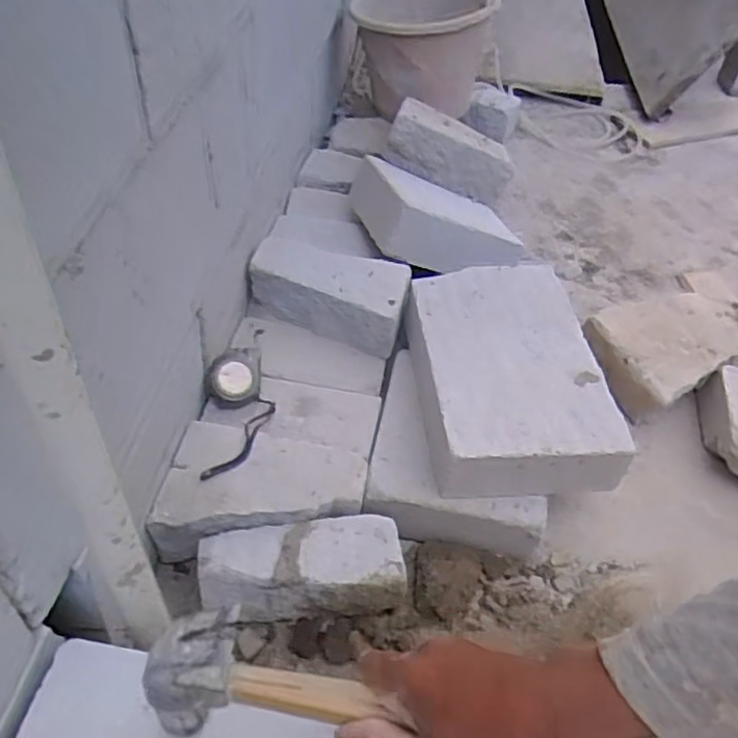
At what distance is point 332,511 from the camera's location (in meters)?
0.69

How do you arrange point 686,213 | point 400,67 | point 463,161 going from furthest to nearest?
1. point 686,213
2. point 400,67
3. point 463,161

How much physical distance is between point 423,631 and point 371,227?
0.54 metres

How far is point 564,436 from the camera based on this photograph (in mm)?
698

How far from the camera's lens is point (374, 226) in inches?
37.08

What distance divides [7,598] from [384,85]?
1.17m

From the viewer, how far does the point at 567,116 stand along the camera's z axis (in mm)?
1639

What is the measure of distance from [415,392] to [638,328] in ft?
1.16

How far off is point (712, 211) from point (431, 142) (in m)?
0.73

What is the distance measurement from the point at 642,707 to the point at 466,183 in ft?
2.83

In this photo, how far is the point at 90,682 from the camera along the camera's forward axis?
44.4 cm

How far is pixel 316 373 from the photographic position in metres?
0.85

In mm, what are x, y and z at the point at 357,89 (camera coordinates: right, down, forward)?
(-29, -686, 1642)

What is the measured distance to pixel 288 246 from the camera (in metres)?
0.90

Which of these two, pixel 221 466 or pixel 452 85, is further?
pixel 452 85

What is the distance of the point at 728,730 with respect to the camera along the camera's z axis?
0.966 feet

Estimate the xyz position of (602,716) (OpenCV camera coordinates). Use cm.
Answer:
(11.0, 16.4, 31.6)

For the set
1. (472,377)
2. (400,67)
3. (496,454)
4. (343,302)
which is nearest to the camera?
(496,454)

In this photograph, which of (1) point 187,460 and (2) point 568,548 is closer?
(1) point 187,460

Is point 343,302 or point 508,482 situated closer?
point 508,482

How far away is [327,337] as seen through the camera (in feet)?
2.92

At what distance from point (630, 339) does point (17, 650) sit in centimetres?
80.0

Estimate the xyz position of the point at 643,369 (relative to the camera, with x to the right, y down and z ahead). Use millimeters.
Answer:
(366, 1, 888)
